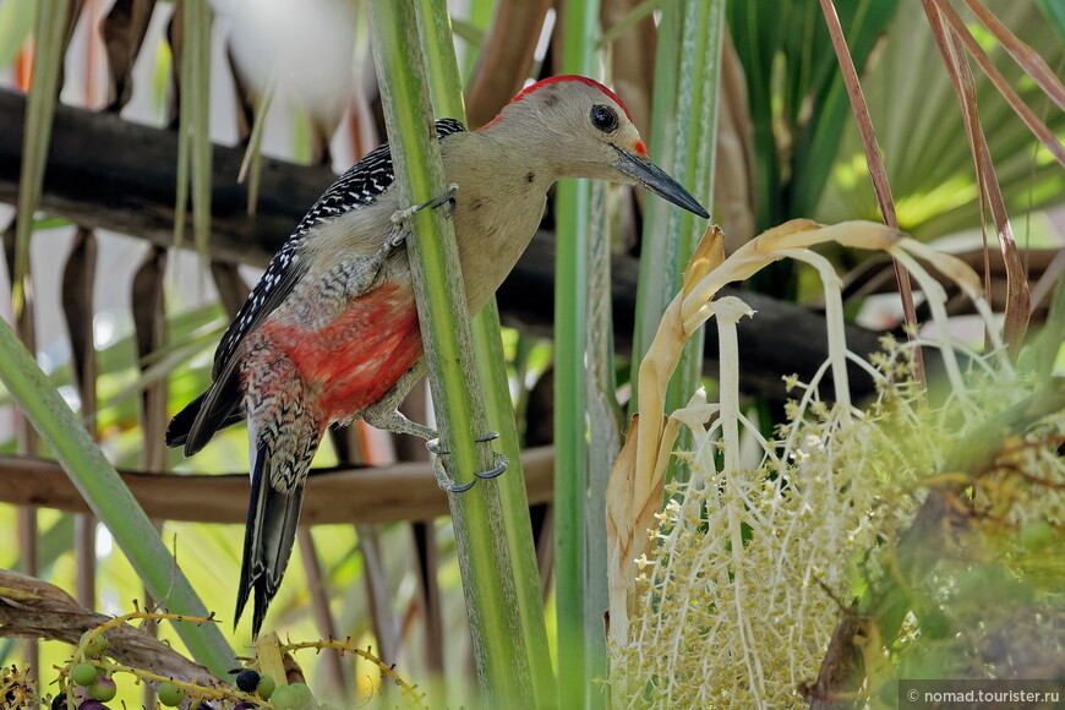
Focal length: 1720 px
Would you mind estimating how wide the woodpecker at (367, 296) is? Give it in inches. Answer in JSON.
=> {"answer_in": 3.0}
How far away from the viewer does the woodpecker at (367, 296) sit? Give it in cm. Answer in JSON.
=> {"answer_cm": 49.6}
